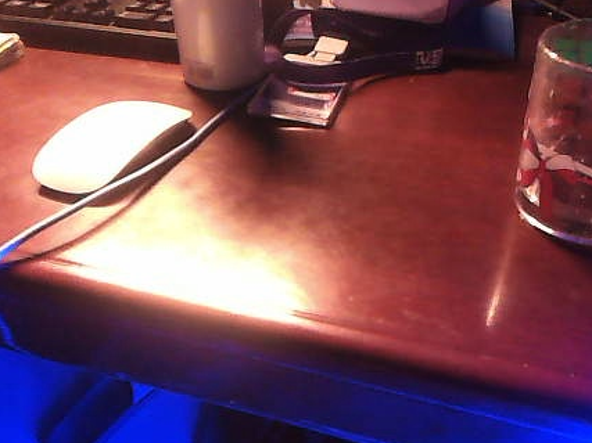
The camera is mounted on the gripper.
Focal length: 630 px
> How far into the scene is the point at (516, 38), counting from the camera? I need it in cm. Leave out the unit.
55.0
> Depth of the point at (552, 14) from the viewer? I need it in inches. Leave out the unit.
23.2
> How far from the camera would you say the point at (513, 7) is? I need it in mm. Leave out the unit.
609
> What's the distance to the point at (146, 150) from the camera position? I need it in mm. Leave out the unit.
390
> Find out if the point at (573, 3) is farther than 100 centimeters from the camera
no
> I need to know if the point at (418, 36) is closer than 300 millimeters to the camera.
no
